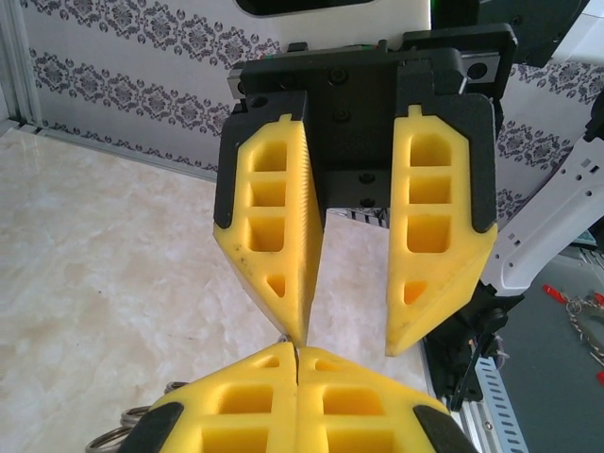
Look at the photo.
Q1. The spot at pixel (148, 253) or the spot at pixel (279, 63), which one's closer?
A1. the spot at pixel (279, 63)

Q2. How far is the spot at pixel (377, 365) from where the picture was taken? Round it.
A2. approx. 20 inches

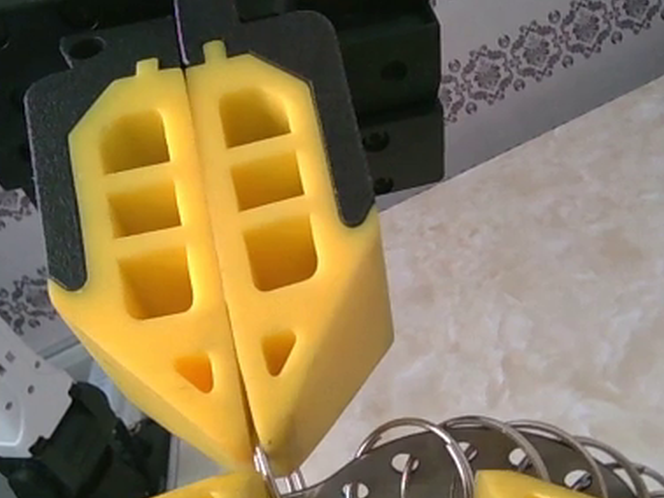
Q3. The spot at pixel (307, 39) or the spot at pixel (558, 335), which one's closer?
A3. the spot at pixel (307, 39)

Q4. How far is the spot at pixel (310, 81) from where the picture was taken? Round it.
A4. approx. 4 inches

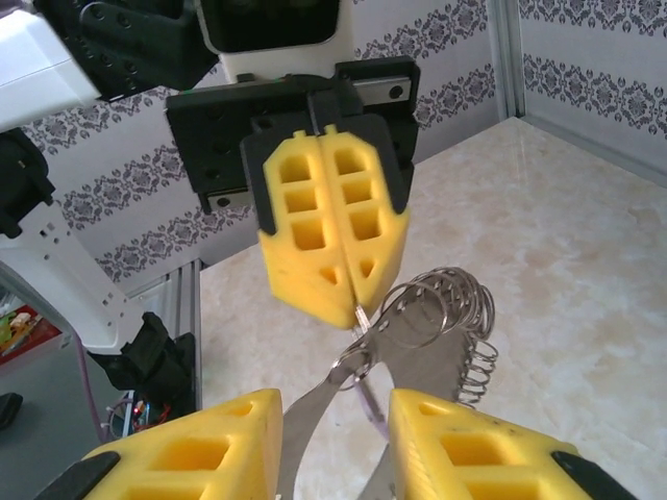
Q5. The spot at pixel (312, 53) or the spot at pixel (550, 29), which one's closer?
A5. the spot at pixel (312, 53)

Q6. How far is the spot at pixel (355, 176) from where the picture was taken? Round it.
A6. approx. 5 inches

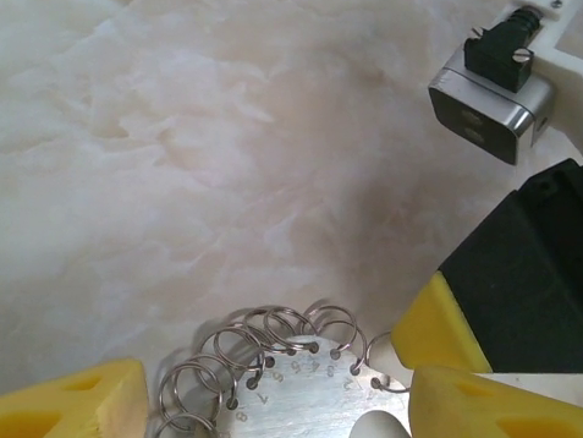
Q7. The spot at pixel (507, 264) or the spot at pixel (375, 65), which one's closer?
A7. the spot at pixel (507, 264)

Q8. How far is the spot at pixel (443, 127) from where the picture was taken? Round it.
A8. approx. 11 inches

